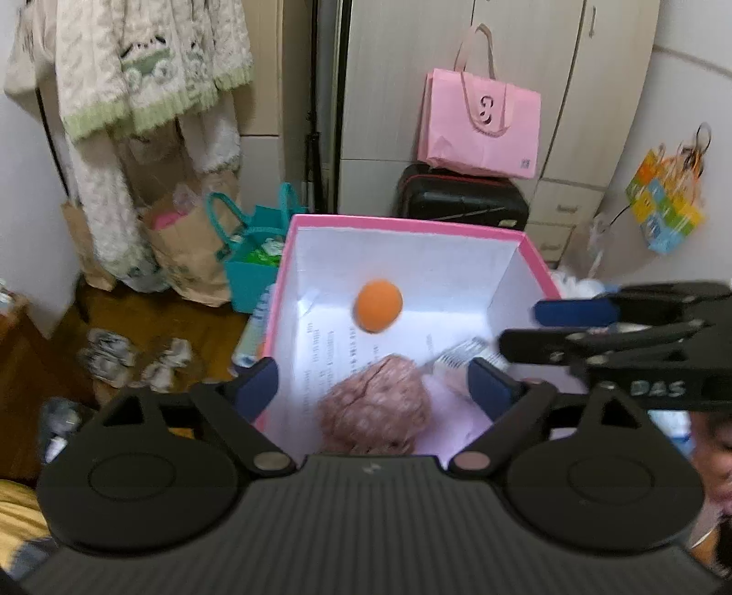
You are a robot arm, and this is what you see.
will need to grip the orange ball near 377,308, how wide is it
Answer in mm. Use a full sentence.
The width across the orange ball near 377,308 works out to 41 mm.

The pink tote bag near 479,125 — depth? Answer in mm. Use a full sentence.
The distance from the camera to the pink tote bag near 479,125 is 785 mm.

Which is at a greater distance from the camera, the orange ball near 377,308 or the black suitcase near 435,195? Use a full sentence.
Between the orange ball near 377,308 and the black suitcase near 435,195, the more distant from the lens is the black suitcase.

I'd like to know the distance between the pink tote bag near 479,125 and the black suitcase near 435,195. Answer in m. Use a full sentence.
The Euclidean distance from the pink tote bag near 479,125 to the black suitcase near 435,195 measures 0.224 m.

